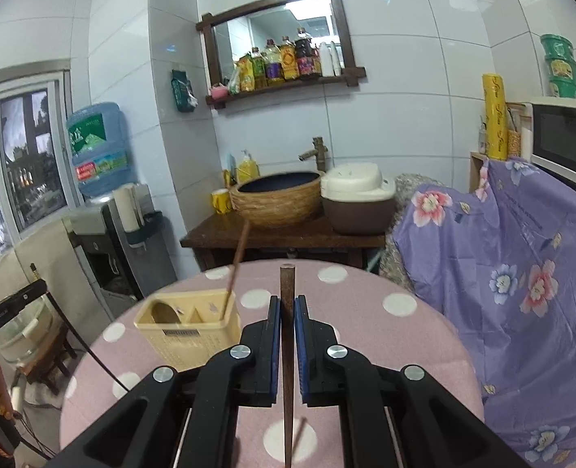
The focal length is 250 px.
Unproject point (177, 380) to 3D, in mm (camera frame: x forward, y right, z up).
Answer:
(60, -33, -44)

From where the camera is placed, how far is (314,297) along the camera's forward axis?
1.765ft

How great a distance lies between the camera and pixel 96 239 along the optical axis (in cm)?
82.4

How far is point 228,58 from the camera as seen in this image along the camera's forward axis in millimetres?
1055

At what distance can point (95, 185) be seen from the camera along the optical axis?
79.0cm

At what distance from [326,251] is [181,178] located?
68.7cm

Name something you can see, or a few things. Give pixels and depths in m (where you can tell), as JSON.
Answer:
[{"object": "plain brown chopstick", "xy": [287, 343], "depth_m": 0.121}, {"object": "purple floral cover", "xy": [510, 270]}, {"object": "cream utensil basket", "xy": [189, 323]}]

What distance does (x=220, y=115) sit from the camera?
3.892 feet

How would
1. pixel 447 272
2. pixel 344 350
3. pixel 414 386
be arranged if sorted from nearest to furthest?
1. pixel 414 386
2. pixel 344 350
3. pixel 447 272

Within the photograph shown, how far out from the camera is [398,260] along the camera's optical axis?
2.452ft

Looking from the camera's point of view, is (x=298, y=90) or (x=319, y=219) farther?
(x=298, y=90)

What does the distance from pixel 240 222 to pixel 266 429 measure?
864 millimetres

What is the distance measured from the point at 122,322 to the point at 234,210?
796 mm

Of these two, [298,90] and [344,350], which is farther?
[298,90]

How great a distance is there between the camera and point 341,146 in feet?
3.649

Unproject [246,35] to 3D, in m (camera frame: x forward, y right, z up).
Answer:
(0.967, -0.210, 1.020)

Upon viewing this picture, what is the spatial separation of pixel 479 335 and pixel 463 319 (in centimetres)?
8.1

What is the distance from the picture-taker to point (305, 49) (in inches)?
33.53
